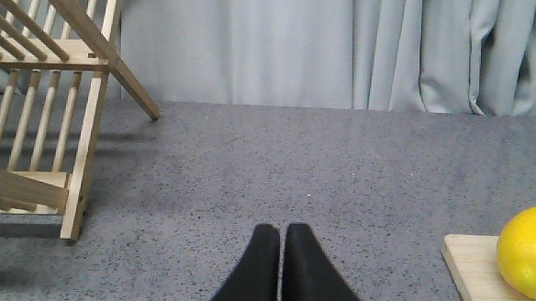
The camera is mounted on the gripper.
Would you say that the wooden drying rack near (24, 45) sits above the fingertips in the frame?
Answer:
Yes
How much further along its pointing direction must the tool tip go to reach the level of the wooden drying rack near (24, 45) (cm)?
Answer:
33.6 cm
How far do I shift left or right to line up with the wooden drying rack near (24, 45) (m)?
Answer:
Left 0.239 m
